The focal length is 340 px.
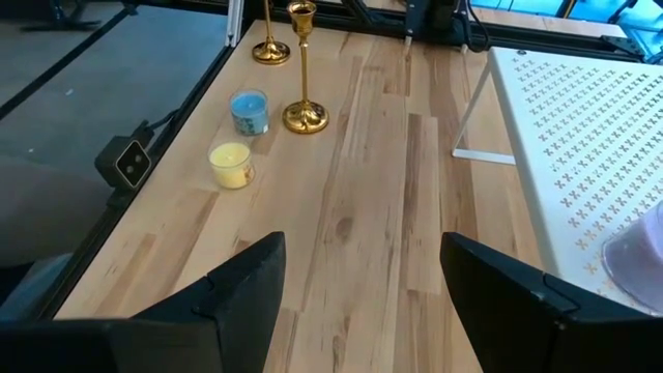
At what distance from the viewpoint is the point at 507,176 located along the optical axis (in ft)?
1.466

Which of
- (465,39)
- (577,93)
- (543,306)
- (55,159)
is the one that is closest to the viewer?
(543,306)

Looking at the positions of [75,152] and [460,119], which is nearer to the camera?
[460,119]

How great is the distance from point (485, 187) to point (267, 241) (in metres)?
0.398

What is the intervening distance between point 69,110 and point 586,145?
2200 millimetres

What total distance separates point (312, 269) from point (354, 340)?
81mm

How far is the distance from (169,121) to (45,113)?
180.7 centimetres

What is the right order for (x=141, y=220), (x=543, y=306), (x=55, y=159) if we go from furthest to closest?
(x=55, y=159)
(x=141, y=220)
(x=543, y=306)

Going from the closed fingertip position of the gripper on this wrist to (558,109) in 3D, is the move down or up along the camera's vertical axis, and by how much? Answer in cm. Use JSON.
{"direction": "up", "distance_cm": 8.7}

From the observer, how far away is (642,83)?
323 mm

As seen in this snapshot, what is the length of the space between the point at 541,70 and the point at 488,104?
221mm

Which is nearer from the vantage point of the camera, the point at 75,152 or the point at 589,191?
the point at 589,191

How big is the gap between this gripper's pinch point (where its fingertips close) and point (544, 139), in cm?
22.8

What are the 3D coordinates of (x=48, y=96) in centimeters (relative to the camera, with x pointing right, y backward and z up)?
(-157.0, -179.8, 48.7)

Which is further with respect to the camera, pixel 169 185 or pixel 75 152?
pixel 75 152

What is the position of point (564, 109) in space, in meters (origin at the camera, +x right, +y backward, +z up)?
(0.198, -0.291, 0.068)

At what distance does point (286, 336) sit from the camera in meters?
0.311

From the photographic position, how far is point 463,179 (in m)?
0.441

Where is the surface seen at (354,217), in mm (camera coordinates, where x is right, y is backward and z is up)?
(20, -396, -35)

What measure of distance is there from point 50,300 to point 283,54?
0.472 metres

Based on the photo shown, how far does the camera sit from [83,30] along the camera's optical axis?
88.06 inches

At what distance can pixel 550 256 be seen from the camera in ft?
0.675

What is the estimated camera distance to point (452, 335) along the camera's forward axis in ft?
1.046

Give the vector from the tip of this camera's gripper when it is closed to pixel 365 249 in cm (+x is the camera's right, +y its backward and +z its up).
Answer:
(1.9, -26.2, -5.0)

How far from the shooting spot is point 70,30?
7.317 feet

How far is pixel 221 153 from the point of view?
0.398m

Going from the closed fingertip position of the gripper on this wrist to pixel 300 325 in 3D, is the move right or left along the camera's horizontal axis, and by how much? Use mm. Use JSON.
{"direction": "left", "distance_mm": 46}
